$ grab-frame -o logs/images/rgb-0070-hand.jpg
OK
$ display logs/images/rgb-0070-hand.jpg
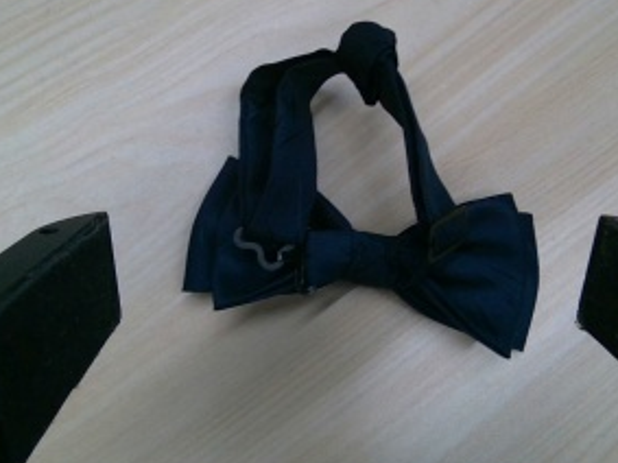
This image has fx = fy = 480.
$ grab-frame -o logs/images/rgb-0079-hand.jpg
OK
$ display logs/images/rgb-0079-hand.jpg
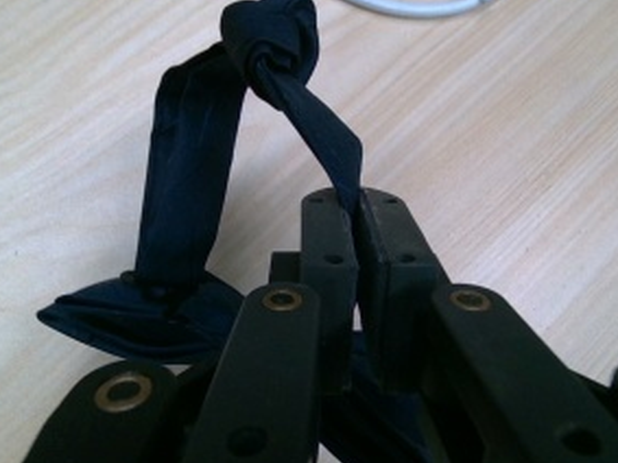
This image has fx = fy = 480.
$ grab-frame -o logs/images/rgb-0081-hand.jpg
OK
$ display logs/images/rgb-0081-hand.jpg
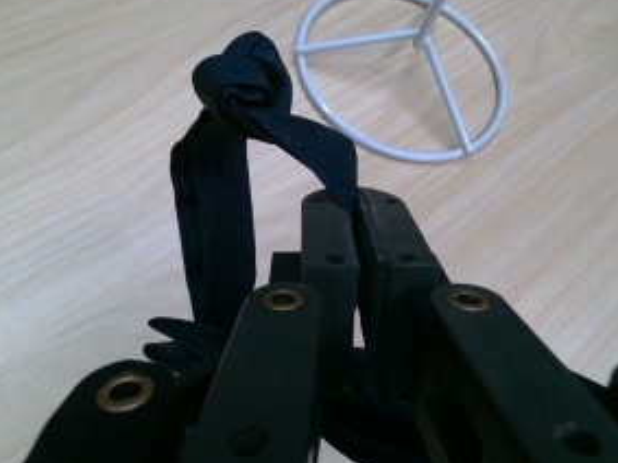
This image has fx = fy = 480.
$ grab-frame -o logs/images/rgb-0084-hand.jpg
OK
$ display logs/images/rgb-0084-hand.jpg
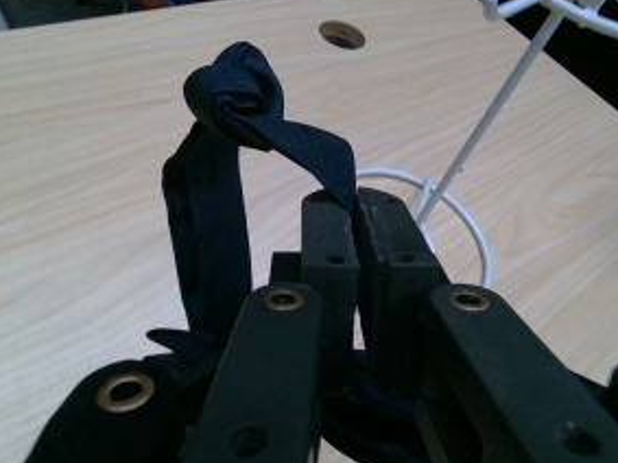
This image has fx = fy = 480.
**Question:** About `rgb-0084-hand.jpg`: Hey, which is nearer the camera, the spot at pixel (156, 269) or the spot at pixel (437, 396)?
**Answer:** The spot at pixel (437, 396).

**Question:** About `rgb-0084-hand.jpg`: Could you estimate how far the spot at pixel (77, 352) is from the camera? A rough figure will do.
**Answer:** ~0.25 meters.

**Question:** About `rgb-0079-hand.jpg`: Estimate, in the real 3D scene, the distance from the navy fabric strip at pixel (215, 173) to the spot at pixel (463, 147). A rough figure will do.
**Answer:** ~0.11 meters.

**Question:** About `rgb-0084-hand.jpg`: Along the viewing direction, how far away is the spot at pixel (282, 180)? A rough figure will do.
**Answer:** ~0.35 meters.

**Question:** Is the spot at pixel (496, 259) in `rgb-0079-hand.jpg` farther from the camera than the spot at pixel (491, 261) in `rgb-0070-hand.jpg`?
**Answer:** Yes.

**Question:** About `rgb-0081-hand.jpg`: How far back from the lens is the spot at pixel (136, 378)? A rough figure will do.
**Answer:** ~0.06 meters.

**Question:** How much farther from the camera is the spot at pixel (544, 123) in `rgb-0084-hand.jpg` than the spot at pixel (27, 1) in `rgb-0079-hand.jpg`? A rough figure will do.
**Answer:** 0.30 meters.

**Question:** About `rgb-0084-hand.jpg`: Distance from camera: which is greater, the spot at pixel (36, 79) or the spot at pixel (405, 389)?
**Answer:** The spot at pixel (36, 79).

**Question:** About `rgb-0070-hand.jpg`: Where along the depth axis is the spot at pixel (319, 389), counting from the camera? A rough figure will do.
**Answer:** ~0.16 meters.

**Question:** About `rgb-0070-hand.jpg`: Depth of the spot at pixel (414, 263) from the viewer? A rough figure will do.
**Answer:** ~0.15 meters.

